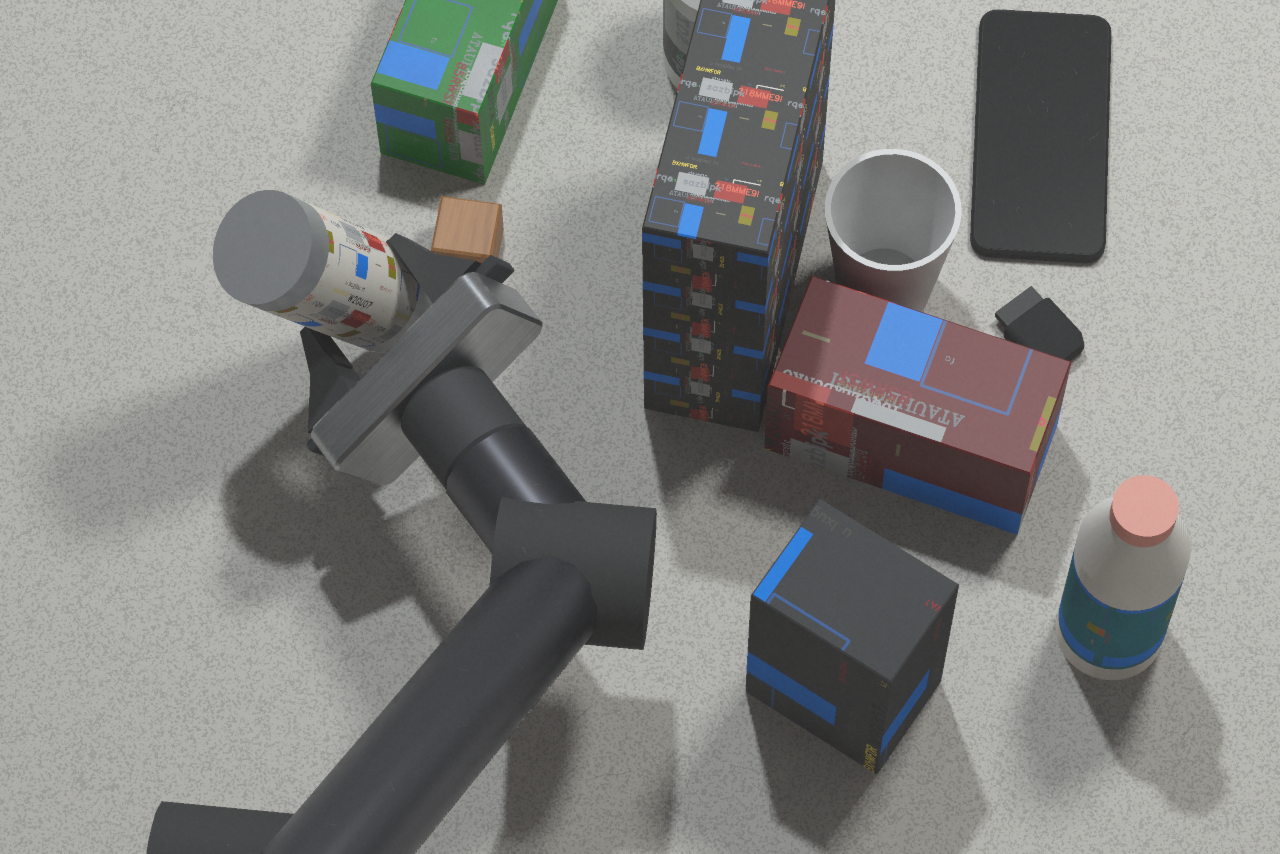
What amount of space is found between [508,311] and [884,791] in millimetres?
294

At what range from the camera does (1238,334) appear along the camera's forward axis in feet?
6.496

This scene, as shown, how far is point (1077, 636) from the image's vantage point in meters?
1.877

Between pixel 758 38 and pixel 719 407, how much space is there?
0.689 ft

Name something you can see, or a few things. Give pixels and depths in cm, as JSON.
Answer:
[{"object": "cup", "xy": [892, 225], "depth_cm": 197.8}, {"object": "bottle", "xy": [316, 270], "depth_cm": 181.7}]

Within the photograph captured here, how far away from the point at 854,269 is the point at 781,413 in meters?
0.079

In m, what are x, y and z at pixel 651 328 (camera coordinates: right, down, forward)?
(0.005, -0.047, 1.877)

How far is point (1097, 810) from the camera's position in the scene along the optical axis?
6.165ft

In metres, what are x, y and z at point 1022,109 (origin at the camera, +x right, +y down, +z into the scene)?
(0.197, -0.163, 2.023)

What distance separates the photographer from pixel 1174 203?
2010mm

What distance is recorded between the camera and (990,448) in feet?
6.141

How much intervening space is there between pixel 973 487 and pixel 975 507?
0.023 metres

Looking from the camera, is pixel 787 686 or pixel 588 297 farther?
pixel 588 297

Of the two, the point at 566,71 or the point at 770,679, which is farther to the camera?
the point at 566,71

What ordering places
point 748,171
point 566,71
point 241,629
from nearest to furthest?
point 748,171 → point 241,629 → point 566,71

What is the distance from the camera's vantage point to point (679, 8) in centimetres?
196.0

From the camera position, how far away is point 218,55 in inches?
80.63

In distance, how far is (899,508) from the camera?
6.374 feet
